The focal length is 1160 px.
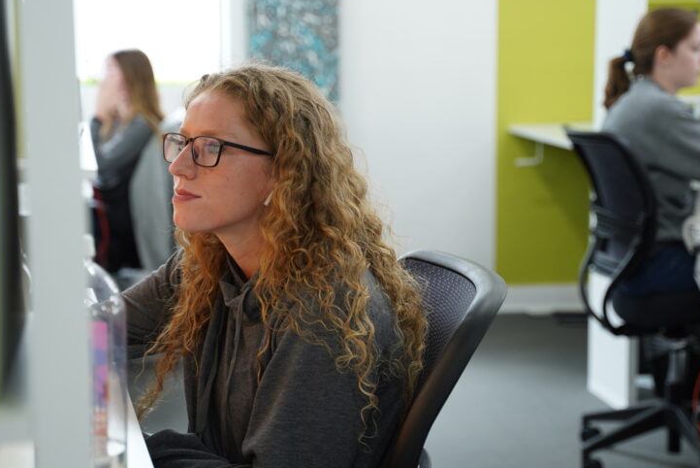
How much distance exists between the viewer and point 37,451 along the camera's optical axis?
0.68 meters

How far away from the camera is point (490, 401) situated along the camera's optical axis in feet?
13.0

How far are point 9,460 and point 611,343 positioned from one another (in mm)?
3001

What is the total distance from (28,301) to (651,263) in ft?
8.34

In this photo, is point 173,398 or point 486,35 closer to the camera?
point 173,398

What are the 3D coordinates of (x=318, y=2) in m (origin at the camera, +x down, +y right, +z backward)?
(-1.01, -0.14, -5.08)

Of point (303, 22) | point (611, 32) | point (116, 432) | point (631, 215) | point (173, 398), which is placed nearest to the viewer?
point (116, 432)

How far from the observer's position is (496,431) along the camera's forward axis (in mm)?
3641

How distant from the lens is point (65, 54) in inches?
25.3

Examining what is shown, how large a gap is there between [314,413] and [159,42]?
14.8 feet

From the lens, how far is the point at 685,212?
3.22 meters

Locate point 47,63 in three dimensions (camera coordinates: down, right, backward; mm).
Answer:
(-94, -167, -641)

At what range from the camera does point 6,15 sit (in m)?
0.73

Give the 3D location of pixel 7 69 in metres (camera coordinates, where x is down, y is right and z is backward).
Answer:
(-0.10, -0.21, -0.72)

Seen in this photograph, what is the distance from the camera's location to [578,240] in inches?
215

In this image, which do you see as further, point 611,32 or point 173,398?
point 611,32

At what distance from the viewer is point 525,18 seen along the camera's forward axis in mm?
5268

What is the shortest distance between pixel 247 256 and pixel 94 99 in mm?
4034

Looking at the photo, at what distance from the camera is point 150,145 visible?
4.21 m

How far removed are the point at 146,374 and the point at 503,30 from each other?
3.90 meters

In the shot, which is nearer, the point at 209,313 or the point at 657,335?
the point at 209,313

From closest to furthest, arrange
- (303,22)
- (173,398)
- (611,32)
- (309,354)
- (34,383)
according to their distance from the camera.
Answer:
(34,383), (309,354), (173,398), (611,32), (303,22)

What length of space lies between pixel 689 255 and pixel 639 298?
183 mm
